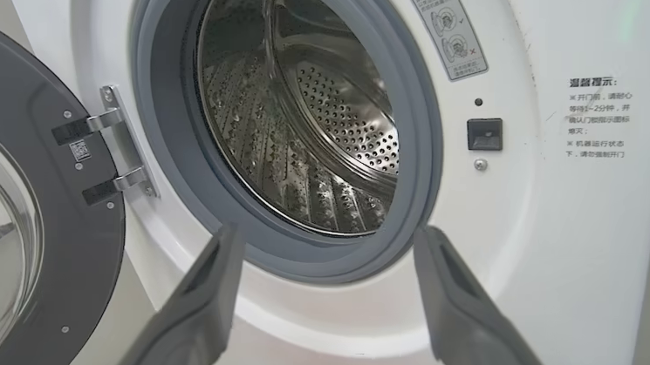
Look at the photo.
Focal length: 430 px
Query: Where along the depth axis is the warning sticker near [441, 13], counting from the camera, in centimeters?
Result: 25.3 centimeters.
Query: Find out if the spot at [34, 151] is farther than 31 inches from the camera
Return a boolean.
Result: False
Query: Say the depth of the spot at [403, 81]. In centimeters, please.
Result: 27.9 centimeters.
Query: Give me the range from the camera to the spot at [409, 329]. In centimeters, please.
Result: 38.6 centimeters.
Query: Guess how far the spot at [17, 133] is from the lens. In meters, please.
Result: 0.380 meters.
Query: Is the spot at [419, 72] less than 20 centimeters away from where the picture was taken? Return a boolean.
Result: False
